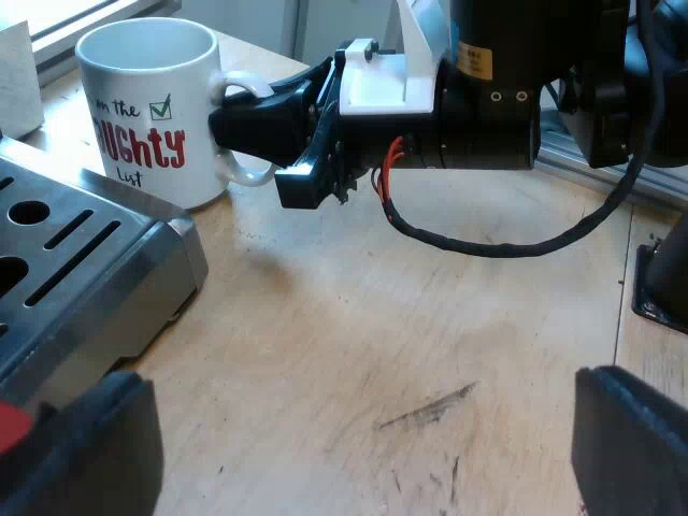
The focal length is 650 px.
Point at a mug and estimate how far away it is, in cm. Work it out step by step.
Location: (154, 80)
Edge pixels: (95, 130), (268, 85)
Span in pixels = sqrt((268 - 95)**2 + (130 - 85)**2) = 179 px
Actual span ~ 10.6 cm
Distance from the camera = focal length * actual span / span in pixels = 650 * 10.6 / 179 = 38.5 cm
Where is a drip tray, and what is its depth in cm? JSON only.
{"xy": [103, 263], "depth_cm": 30.9}
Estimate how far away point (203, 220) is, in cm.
43.3
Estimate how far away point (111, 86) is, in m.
0.357
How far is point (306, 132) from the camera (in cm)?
35.8
